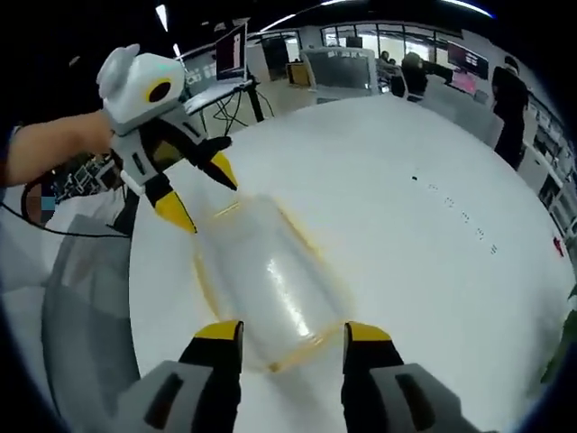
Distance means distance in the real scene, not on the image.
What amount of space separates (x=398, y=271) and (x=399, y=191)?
14.7 cm

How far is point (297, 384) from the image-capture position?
0.152 m

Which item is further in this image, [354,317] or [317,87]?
[317,87]

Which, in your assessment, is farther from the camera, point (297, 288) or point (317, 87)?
point (317, 87)

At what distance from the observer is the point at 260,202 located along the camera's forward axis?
0.318m

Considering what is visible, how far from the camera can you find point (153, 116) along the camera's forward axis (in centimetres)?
13.1

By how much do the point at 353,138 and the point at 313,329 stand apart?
1.340 feet

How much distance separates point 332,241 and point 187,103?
29.86 inches

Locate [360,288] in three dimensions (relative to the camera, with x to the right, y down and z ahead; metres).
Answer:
(0.083, 0.067, 0.204)

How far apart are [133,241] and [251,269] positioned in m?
0.326

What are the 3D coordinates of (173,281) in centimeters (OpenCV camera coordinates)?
(-18.3, 8.1, 25.3)

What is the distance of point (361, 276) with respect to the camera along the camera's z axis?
21.2cm

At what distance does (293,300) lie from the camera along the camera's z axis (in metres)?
0.211

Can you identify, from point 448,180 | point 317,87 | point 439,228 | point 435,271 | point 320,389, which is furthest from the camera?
point 317,87

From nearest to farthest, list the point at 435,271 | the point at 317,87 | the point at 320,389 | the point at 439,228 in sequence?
the point at 320,389
the point at 435,271
the point at 439,228
the point at 317,87

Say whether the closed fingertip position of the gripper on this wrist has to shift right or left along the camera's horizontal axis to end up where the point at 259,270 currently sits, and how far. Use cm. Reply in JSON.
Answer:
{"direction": "left", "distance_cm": 5.0}

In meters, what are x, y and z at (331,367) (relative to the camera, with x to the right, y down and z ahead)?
(0.044, 0.143, 0.158)

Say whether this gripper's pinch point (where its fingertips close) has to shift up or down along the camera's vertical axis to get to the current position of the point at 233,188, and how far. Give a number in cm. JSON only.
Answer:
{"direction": "up", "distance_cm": 10.4}

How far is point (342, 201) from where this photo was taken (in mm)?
285

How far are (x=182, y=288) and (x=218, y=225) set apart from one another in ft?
0.390

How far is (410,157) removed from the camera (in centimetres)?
32.8

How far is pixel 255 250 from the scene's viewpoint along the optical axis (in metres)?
0.262

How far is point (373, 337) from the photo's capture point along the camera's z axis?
3.17 inches

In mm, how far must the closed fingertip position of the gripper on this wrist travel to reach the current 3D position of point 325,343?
85

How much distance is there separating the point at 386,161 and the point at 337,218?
18.6 cm

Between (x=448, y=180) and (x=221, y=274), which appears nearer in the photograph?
(x=221, y=274)

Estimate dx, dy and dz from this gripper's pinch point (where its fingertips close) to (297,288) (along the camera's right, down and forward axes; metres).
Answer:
(-0.001, 0.013, 0.092)
